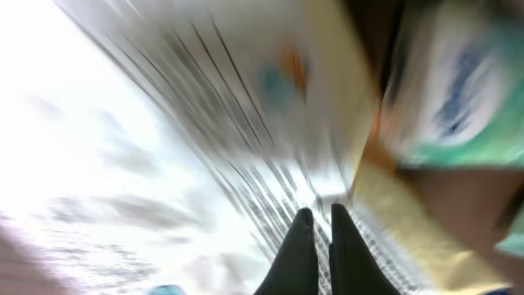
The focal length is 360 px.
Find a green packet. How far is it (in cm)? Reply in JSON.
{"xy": [496, 86], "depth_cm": 12.9}
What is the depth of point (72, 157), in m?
0.120
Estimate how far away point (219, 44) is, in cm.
11.6
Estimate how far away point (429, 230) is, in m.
0.166
